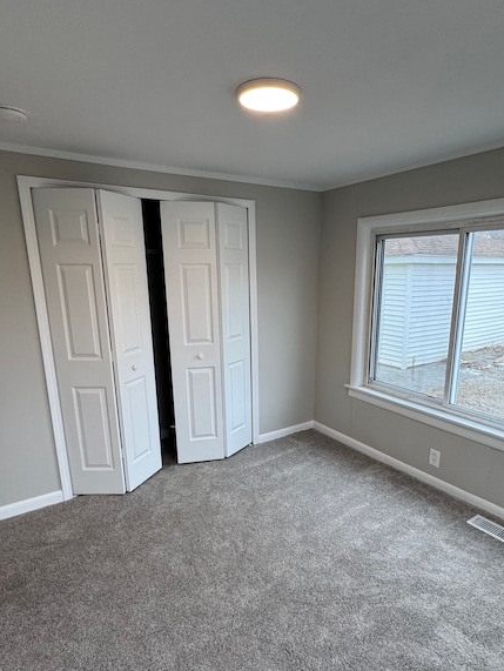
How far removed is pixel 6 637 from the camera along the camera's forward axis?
1.75m

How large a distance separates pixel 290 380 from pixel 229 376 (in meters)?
0.76

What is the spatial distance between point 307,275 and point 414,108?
196cm

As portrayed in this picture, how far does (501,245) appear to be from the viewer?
249 cm

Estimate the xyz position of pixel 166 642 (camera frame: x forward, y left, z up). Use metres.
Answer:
(1.68, 0.38, -1.36)

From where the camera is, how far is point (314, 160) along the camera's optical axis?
109 inches

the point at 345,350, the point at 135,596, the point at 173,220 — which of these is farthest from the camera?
the point at 345,350

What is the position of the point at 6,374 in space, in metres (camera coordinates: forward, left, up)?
(2.63, 1.56, -0.27)

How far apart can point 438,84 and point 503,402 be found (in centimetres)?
194

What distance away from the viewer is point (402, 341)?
3190 mm

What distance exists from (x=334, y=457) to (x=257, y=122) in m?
2.59

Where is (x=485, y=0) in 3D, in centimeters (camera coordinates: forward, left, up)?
(113, -65, 91)

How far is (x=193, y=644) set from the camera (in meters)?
1.66

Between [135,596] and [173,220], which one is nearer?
[135,596]

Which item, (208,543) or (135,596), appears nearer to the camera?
(135,596)

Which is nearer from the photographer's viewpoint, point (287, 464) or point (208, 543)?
point (208, 543)

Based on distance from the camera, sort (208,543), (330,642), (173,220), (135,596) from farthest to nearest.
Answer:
(173,220) > (208,543) > (135,596) > (330,642)

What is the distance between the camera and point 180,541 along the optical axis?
2353 mm

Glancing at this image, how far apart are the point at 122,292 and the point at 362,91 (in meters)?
1.89

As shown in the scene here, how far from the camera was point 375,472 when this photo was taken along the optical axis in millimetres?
3065

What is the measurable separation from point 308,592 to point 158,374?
8.22ft

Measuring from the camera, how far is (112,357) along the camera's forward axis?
2776 millimetres

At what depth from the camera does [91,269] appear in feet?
8.81
